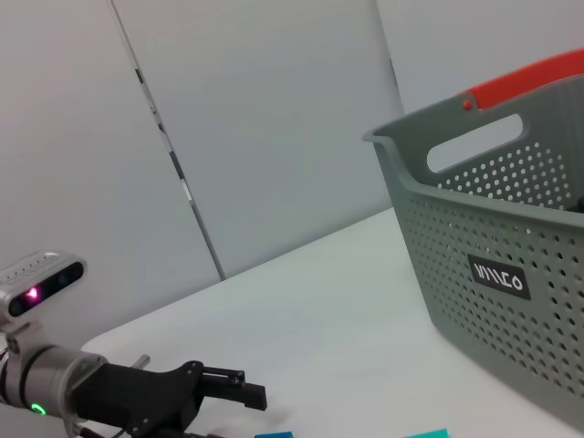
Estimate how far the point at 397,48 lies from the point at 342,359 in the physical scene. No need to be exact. 52 centimetres
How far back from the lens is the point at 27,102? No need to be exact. 76 centimetres
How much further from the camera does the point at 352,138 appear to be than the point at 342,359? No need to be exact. 37 centimetres
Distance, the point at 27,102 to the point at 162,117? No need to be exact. 18 centimetres
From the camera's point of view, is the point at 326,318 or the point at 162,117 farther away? the point at 162,117
